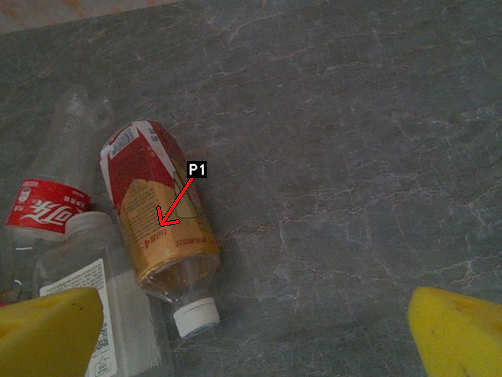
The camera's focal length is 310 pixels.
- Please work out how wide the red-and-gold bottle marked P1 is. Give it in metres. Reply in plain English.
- The breadth of the red-and-gold bottle marked P1 is about 0.06 m.
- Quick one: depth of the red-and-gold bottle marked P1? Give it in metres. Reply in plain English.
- The depth of the red-and-gold bottle marked P1 is 0.22 m.
